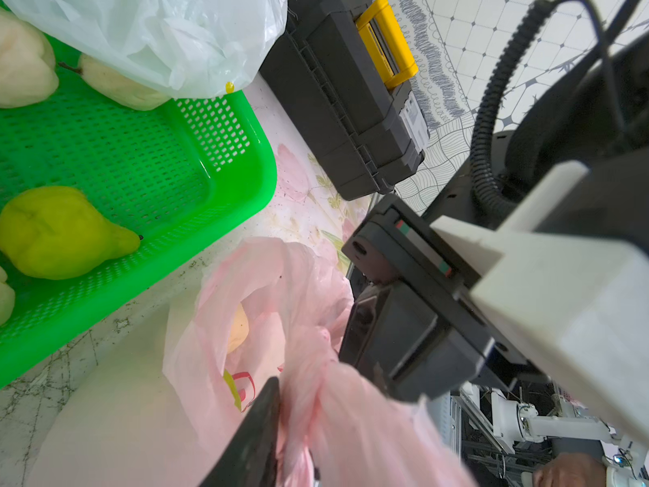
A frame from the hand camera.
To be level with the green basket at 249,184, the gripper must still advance 10.7 in.
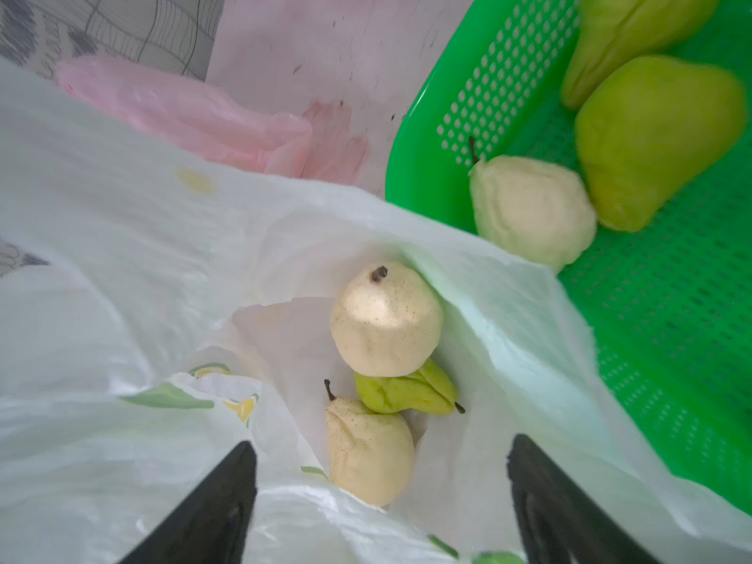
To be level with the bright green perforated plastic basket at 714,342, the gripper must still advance 3.9 in.
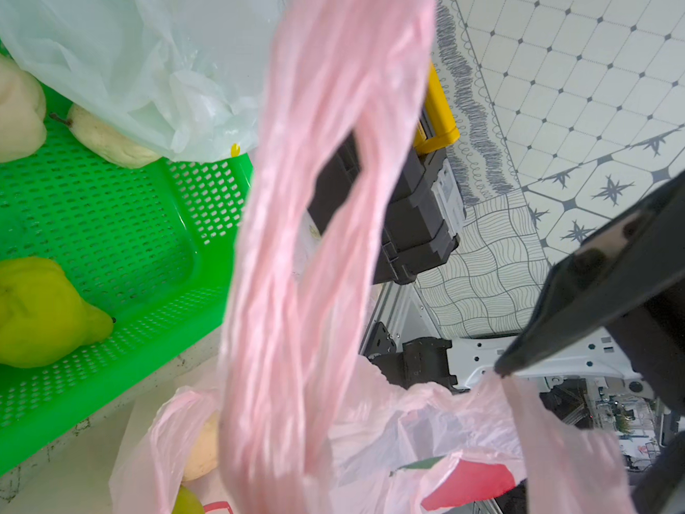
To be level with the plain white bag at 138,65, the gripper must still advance 9.4 in.
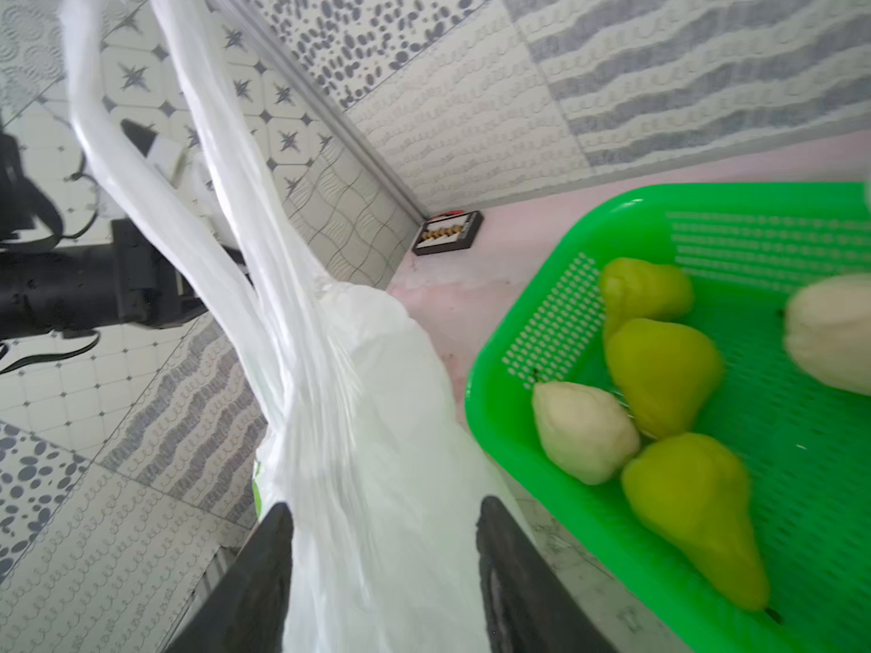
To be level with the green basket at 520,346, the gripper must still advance 10.0 in.
